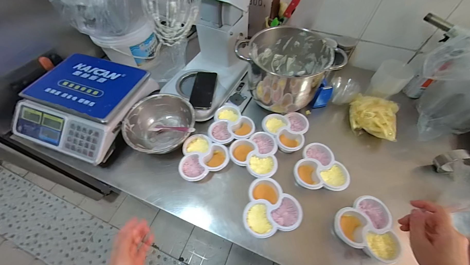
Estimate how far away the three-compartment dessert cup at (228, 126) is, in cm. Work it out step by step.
Endpoints: (208, 128), (255, 128)
Real size ≈ 15.4 cm
Size in the image = 255 - 208 = 47 px
Focal length ≈ 200 px
Depth = focal length × real size / size in the image = 200 × 15.4 / 47 = 65.5 cm
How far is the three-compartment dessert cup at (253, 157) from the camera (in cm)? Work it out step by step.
Endpoints: (229, 150), (277, 150)
Real size ≈ 14.2 cm
Size in the image = 277 - 229 = 48 px
Depth = focal length × real size / size in the image = 200 × 14.2 / 48 = 59.2 cm
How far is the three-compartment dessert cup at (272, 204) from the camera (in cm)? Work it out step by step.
Endpoints: (243, 212), (302, 211)
Real size ≈ 15.6 cm
Size in the image = √((302 - 243)² + (212 - 211)²) = 59 px
Depth = focal length × real size / size in the image = 200 × 15.6 / 59 = 52.9 cm
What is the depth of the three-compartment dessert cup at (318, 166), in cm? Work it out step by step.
Endpoints: (293, 173), (349, 173)
Real size ≈ 15.9 cm
Size in the image = 349 - 293 = 56 px
Depth = focal length × real size / size in the image = 200 × 15.9 / 56 = 56.8 cm
